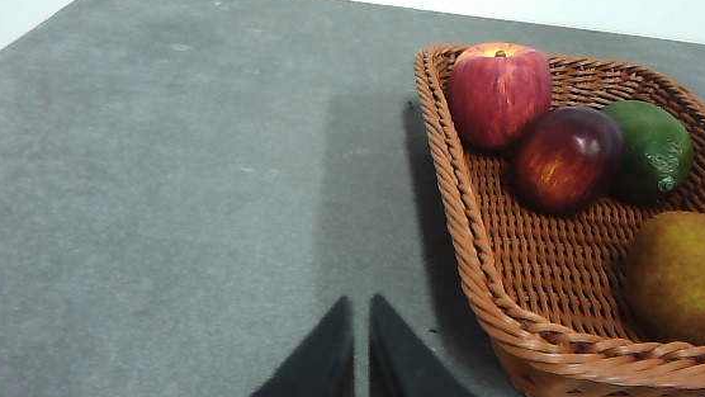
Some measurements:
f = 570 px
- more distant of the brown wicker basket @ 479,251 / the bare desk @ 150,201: bare desk
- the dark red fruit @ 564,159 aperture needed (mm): 56
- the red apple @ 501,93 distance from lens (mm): 365
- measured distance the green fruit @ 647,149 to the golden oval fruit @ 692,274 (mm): 113
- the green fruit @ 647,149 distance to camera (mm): 344
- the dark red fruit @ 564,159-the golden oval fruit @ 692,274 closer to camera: golden oval fruit
